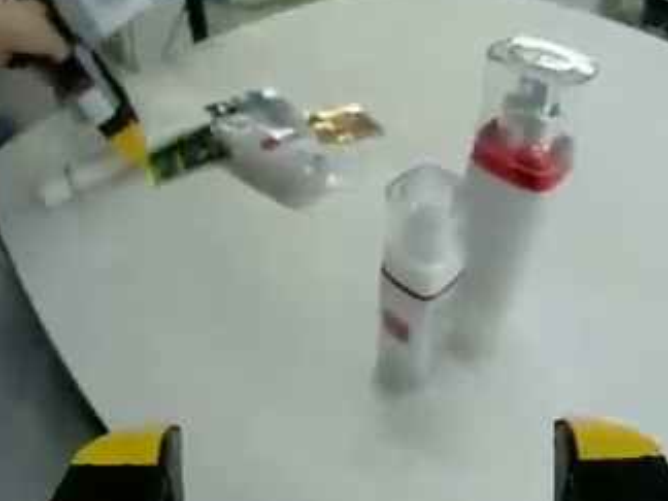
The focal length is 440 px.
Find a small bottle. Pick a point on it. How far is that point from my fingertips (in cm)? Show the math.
Where the fingertips would meet: at (403, 416), depth ~ 12.8 cm
Small bottle: at (423, 240), depth ~ 16.3 cm
Ahead = object depth - fingertip depth = 16.3 - 12.8 = 3.5 cm
Right of the fingertips ~ 1.0 cm
Down from the fingertips ~ -5.4 cm
Straight-line distance = sqrt(ahead**2 + right**2 + down**2) = sqrt(3.5**2 + 1.0**2 + (-5.4)**2) = 6.5 cm
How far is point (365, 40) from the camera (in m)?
0.623
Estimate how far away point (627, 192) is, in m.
0.358
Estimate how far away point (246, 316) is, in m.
0.266
